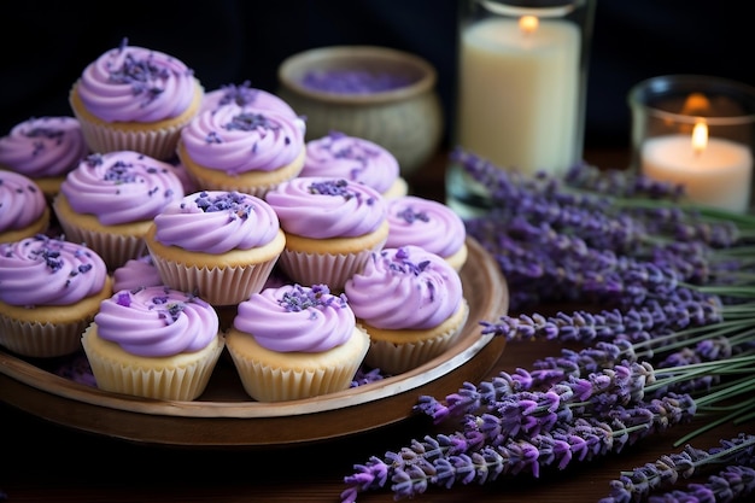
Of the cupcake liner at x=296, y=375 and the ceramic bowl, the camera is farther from the ceramic bowl.
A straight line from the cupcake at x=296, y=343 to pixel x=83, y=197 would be 0.143m long.
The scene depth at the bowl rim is 1.151m.
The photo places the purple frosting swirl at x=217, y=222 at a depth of 0.818m.
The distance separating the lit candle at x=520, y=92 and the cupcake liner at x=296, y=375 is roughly 0.336m.
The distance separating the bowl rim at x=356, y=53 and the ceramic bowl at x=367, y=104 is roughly 0.086m.
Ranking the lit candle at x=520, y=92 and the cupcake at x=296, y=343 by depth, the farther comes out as the lit candle.
